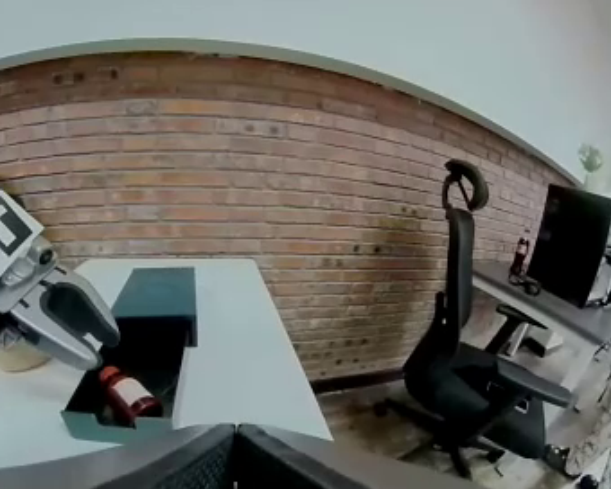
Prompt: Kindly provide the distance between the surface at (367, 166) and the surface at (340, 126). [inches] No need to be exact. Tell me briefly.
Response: I get 8 in.

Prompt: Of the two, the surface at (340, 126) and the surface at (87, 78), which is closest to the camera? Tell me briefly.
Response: That would be the surface at (87, 78).

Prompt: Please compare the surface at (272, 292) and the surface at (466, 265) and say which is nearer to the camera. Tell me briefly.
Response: The nearer one is the surface at (466, 265).

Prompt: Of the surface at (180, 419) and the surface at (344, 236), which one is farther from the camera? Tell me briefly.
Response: The more distant is the surface at (344, 236).

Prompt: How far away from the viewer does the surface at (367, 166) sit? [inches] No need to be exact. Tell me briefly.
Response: About 45 in from the camera.

